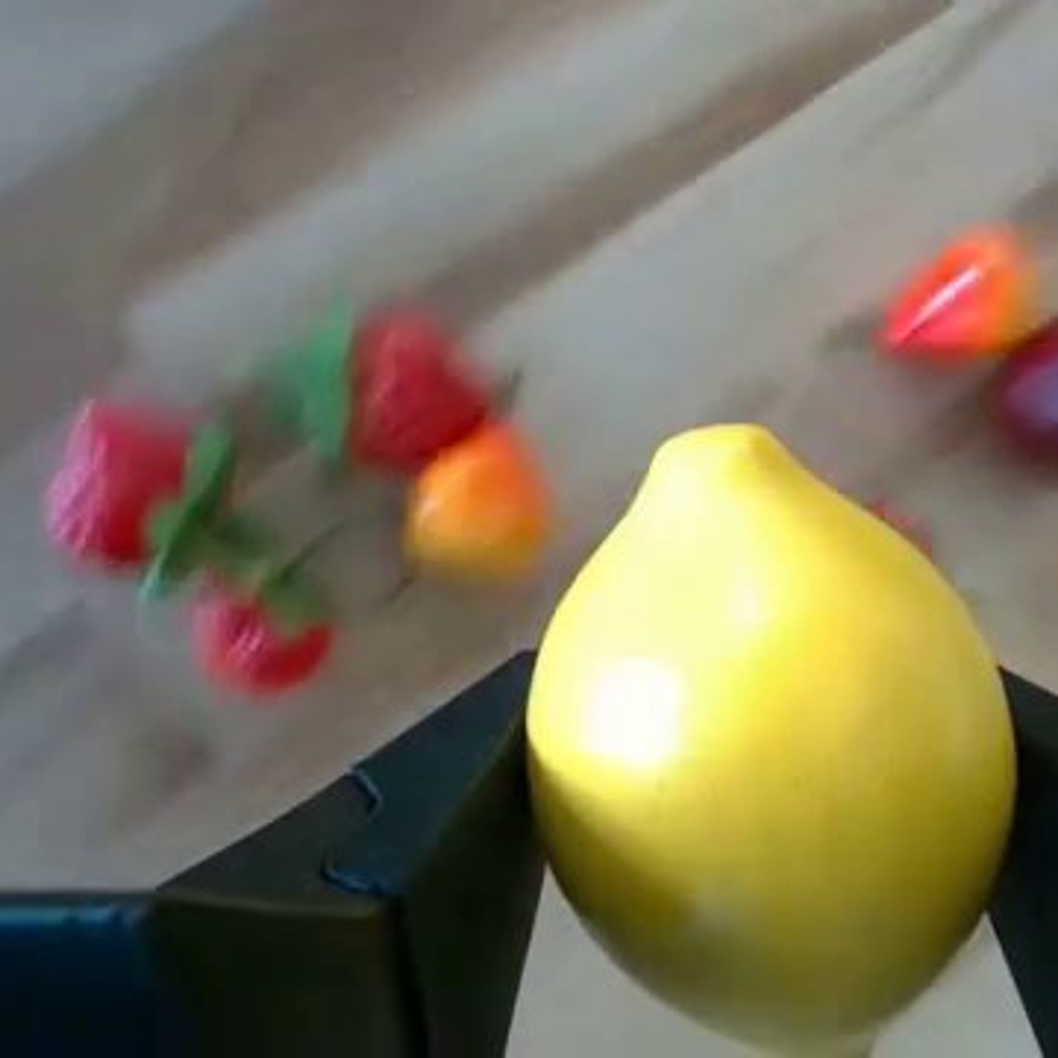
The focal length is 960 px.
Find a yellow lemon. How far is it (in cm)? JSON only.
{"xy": [771, 730], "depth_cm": 6.9}
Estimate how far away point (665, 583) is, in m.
0.075
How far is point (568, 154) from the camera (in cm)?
23.1
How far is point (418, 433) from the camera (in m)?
0.190
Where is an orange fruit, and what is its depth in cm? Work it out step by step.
Position in the image: (480, 504)
Endpoints: (477, 430), (477, 577)
Apparent size = 577 − 430 = 147 px
Physical size ≈ 3.0 cm
Distance from the camera = focal length × physical size / apparent size = 960 × 3.0 / 147 = 19.6 cm
